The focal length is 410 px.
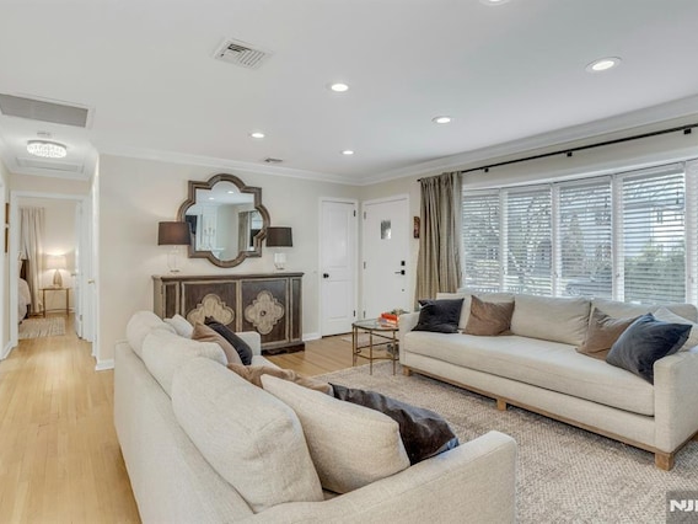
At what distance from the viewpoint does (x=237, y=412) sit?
3.49ft

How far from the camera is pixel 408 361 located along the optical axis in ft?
12.9

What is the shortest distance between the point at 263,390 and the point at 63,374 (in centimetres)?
397

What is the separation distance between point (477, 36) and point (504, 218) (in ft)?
8.97

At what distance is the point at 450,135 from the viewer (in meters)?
4.02

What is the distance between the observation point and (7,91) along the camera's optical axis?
2.90 meters

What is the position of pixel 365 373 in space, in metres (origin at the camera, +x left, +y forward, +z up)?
(-0.17, 4.14, -1.13)

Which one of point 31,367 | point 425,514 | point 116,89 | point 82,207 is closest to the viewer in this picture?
point 425,514

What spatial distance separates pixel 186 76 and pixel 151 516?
2455 millimetres

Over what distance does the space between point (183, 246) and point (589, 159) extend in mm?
4358

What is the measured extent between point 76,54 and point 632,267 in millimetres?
4426

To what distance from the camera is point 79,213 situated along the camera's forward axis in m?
5.93

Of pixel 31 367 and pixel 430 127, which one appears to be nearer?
pixel 430 127

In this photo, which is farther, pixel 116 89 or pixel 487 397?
pixel 487 397

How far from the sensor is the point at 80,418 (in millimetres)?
3052

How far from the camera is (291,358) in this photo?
15.8ft

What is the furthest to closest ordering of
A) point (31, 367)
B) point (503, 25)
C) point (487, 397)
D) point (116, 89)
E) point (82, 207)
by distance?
point (82, 207), point (31, 367), point (487, 397), point (116, 89), point (503, 25)

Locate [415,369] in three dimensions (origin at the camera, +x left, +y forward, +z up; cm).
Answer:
(-64, 386, -102)

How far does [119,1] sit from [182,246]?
322 centimetres

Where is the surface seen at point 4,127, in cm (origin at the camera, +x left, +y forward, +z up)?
(310, 369, 121)

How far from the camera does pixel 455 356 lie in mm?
3451

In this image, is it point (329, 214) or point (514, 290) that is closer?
point (514, 290)

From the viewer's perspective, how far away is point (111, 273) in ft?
14.3
